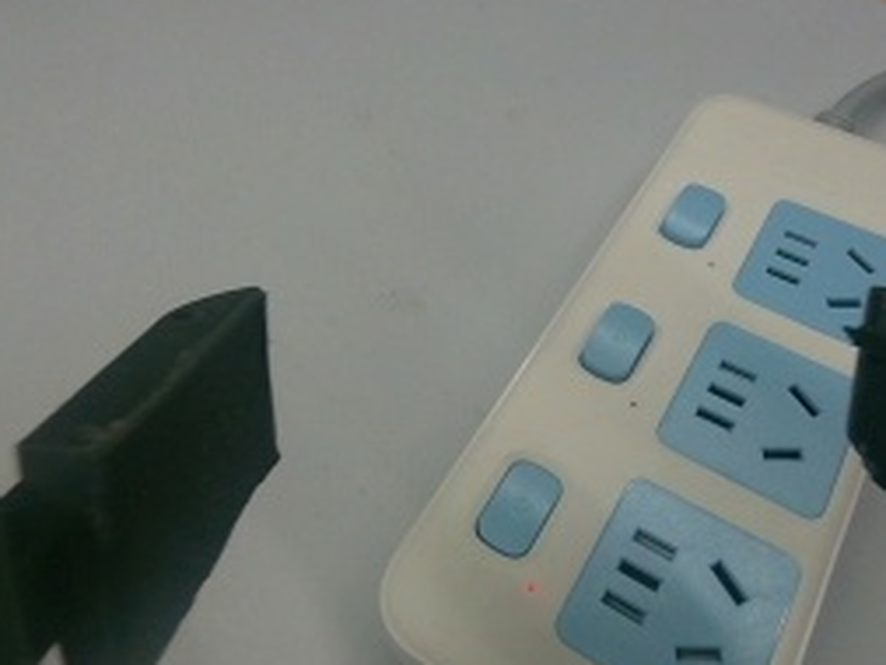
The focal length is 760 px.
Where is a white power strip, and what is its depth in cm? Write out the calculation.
Position in the image: (607, 572)
Edges: (523, 369), (861, 484)
Size in the image = √((861 - 523)² + (484 - 369)²) = 357 px
Physical size ≈ 6.9 cm
Depth = focal length · physical size / size in the image = 760 · 6.9 / 357 = 14.7 cm
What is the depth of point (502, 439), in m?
0.153
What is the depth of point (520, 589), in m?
0.135
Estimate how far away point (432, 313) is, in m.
0.206
